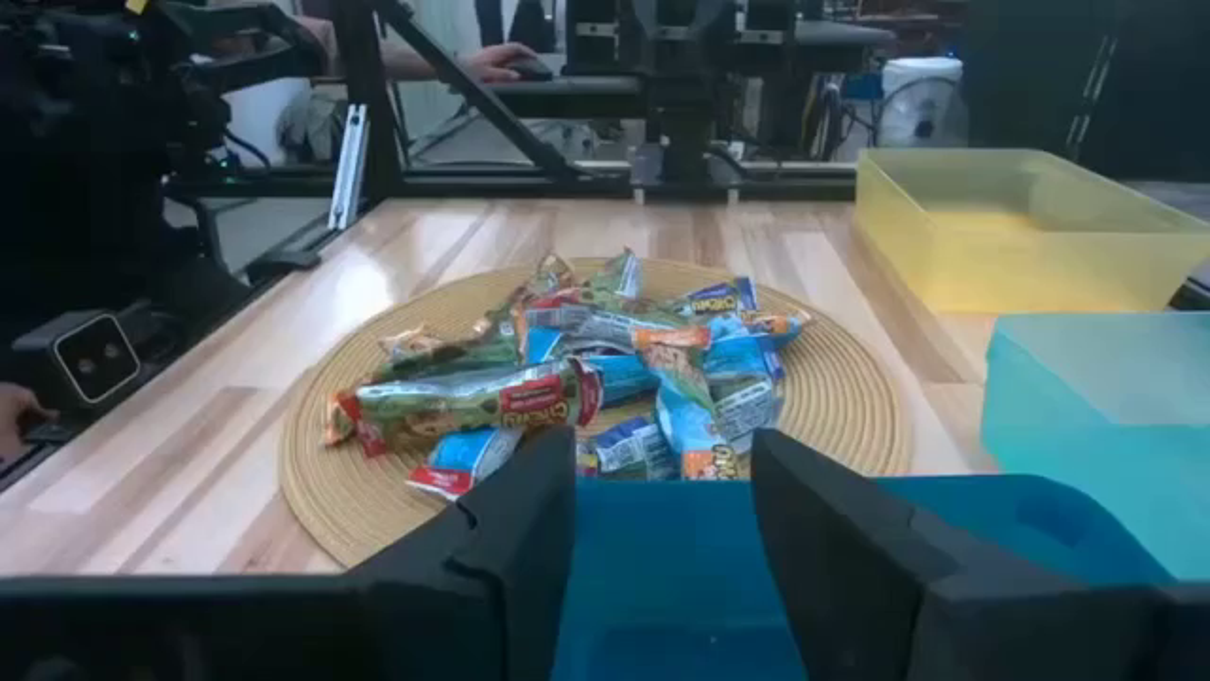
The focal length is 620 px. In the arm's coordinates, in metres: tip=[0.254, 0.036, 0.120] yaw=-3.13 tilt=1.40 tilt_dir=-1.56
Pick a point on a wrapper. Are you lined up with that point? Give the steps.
Wrapper: pixel (543, 394)
Where the gripper would land if lowered vertically: below the picture
Error right in the picture ≈ -0.039 m
Error up in the picture ≈ 0.162 m
Picture right, in the arm's axes = (cos(yaw), sin(yaw)) = (cos(-3.13), sin(-3.13)) = (-1.000, -0.012)
Picture up, in the arm's axes = (-sin(yaw), cos(yaw)) = (0.012, -1.000)
Move = error right × picture right + error up × picture up = -0.039 × (-1.000, -0.012) + 0.162 × (0.012, -1.000) = (0.041, -0.162) m
Target = tip + move = (0.254, 0.036) + (0.041, -0.162) = (0.295, -0.126) m
Distance to move = √(0.041² + (-0.162)²) = 0.167 m
Lined up (within 0.02 m)? 0.167 ≥ 0.02, so no
